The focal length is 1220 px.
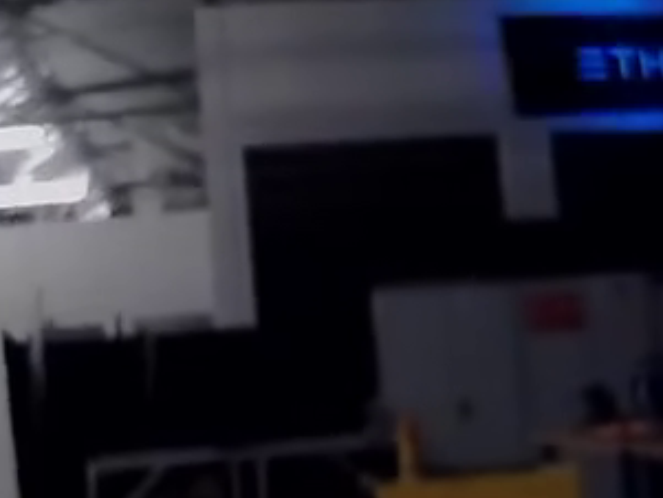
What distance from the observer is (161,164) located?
4047mm

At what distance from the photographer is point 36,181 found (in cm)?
413.6

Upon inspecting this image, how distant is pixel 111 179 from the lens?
13.380 feet

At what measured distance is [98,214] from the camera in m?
4.074
